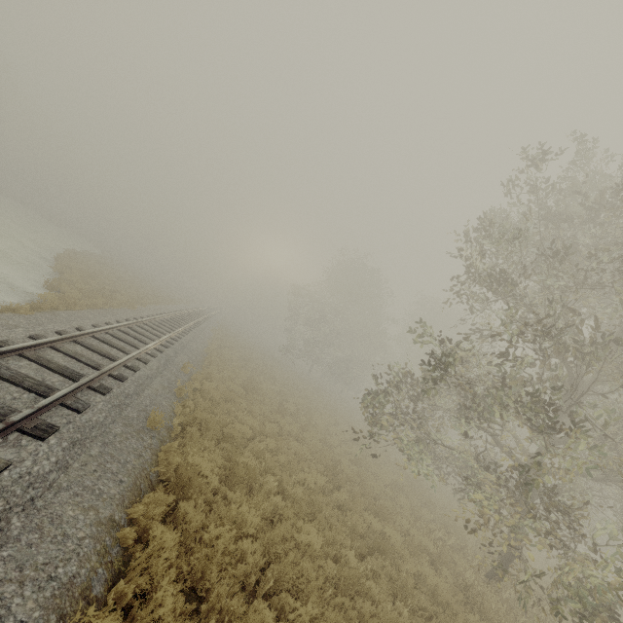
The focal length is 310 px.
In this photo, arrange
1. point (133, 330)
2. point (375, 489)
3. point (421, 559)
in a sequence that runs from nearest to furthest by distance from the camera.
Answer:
1. point (421, 559)
2. point (375, 489)
3. point (133, 330)

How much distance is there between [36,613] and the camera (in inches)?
121

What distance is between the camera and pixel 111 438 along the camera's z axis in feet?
20.5

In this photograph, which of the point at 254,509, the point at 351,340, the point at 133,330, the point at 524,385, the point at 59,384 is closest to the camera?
the point at 254,509

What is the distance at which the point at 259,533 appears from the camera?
20.9 feet

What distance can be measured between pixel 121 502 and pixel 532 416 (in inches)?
353

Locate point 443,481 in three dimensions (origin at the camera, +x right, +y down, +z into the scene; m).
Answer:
(4.29, 5.52, 10.12)

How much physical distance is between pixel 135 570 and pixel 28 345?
5.69 m

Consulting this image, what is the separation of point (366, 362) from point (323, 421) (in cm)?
2183

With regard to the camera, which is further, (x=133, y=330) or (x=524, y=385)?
(x=133, y=330)

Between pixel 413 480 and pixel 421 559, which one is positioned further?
pixel 413 480

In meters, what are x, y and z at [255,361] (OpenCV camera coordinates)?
(-5.19, 4.64, 28.86)

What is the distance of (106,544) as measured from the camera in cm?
427

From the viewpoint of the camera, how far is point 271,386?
21.8 m

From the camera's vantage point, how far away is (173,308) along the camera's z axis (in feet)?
101

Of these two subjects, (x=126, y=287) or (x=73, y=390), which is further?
(x=126, y=287)

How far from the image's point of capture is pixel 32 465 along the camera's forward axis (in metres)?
4.45

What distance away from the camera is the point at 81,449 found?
5453mm

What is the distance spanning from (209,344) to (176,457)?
15.9 meters

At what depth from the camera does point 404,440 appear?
1100cm
